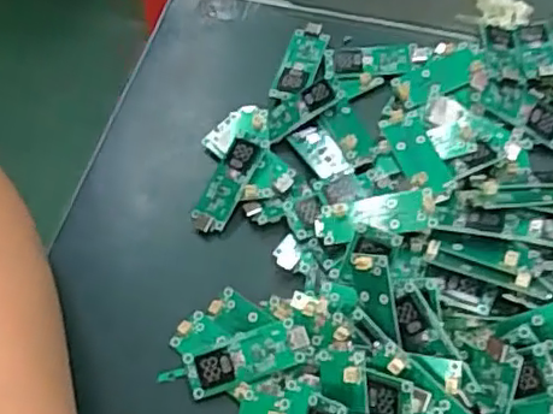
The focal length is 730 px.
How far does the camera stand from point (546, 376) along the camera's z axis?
0.254 metres

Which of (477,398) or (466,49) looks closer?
(477,398)

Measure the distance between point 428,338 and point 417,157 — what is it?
3.74 inches

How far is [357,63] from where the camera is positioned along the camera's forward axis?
1.215 feet

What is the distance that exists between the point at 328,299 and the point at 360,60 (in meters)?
0.135

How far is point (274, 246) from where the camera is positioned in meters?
0.328

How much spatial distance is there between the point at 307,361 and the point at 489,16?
213mm

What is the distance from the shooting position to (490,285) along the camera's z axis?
286mm

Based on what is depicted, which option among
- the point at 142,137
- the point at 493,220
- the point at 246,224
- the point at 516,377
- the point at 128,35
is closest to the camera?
the point at 516,377

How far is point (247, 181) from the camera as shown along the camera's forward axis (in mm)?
335

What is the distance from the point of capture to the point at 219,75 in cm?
37.9

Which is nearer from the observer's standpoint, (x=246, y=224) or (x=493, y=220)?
(x=493, y=220)

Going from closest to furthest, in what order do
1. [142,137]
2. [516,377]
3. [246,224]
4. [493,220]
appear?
1. [516,377]
2. [493,220]
3. [246,224]
4. [142,137]

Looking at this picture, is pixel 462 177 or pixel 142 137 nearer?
pixel 462 177

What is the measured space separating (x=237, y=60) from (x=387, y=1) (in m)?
0.089

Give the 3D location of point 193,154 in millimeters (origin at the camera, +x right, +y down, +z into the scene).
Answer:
(-41, -26, 357)

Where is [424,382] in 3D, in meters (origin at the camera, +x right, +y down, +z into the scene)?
(0.055, 0.065, 0.267)

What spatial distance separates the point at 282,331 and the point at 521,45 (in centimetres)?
18.9

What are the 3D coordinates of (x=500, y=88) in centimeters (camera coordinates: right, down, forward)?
(10.7, -5.6, 34.2)

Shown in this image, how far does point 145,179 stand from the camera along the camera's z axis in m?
0.355

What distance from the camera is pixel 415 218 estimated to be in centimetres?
30.0

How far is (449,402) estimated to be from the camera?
26.5cm

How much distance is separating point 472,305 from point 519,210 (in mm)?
50
